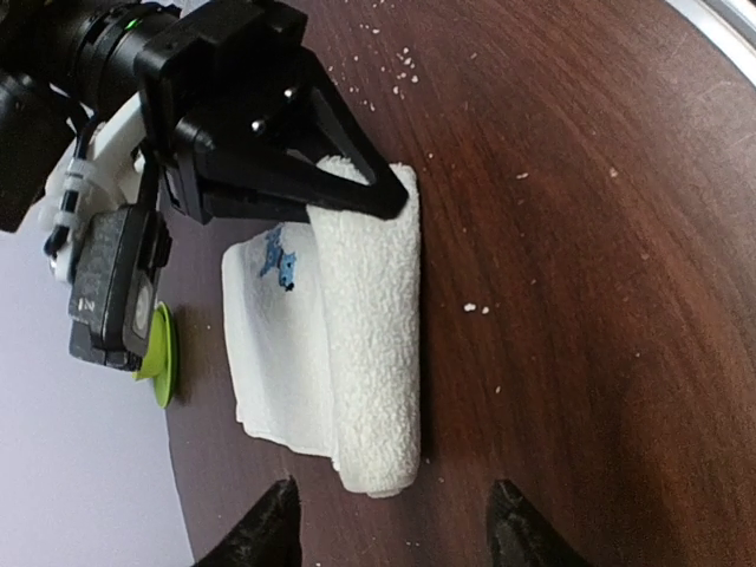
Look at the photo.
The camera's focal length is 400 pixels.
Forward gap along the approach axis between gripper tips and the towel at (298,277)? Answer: about 13.3 centimetres
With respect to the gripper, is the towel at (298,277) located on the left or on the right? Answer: left
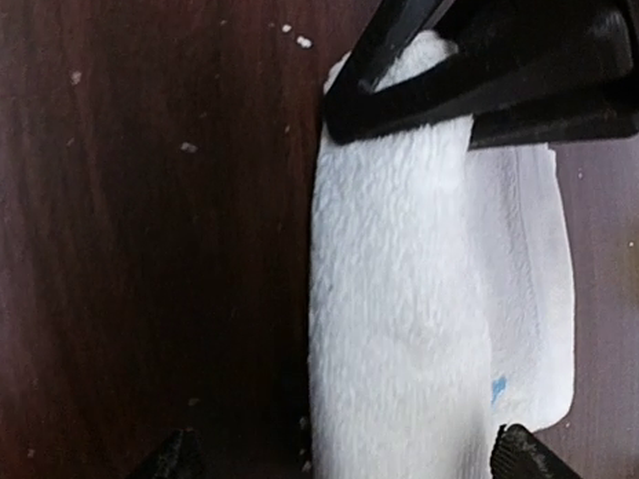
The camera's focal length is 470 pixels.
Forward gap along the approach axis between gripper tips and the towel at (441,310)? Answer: about 2.5 centimetres
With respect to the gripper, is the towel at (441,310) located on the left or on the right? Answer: right
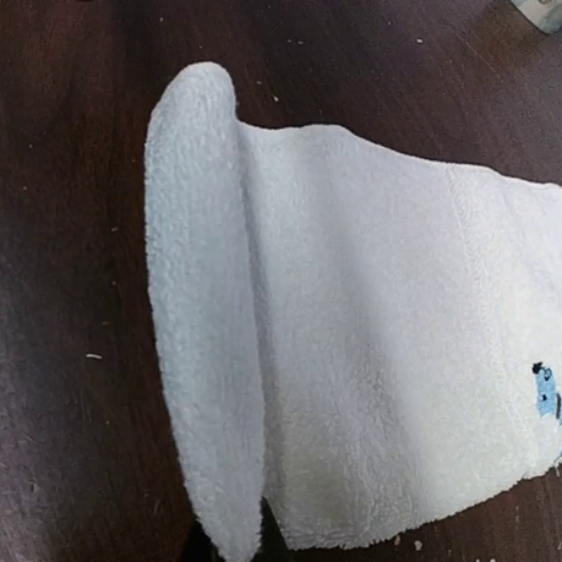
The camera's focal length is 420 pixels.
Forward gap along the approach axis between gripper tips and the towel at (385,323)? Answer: about 4.8 centimetres
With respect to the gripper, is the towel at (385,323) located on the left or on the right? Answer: right
